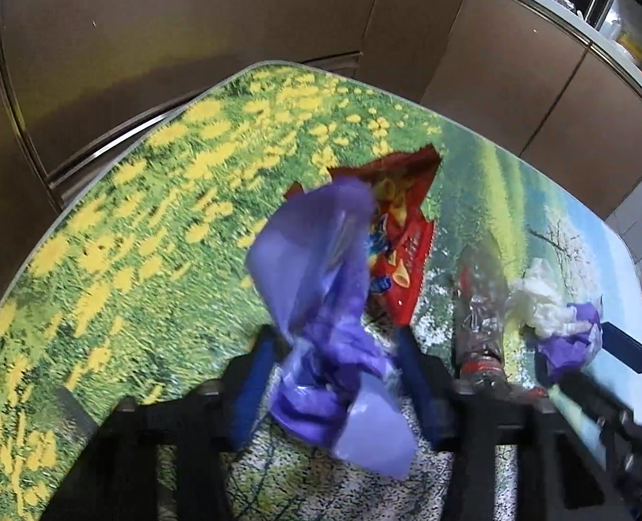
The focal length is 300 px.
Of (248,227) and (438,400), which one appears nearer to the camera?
(438,400)

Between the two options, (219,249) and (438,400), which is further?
(219,249)

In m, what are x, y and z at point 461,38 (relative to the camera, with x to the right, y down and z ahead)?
(0.484, -0.786, 0.728)

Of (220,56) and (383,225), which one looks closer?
(383,225)

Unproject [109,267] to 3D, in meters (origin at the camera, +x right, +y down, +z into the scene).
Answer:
(-0.120, 0.005, 0.136)

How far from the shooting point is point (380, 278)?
0.441 feet

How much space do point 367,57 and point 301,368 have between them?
63.3 cm

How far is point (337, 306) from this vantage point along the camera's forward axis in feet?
0.326

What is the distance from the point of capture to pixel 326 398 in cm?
9.1

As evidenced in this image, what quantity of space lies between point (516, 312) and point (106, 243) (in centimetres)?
25.8

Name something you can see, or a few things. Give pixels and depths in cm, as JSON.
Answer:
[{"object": "worktop", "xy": [125, 218], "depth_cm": 15.4}, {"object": "purple bag", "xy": [326, 314], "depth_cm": 9.9}]

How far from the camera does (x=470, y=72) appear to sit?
31.50 inches

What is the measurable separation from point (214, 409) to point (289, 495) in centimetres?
6.5

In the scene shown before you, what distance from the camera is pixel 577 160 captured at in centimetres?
71.8

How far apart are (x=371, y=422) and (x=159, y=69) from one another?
0.334 m

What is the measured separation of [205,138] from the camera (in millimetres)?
203

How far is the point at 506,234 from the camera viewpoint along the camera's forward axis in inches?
7.97

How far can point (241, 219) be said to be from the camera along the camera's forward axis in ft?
0.550
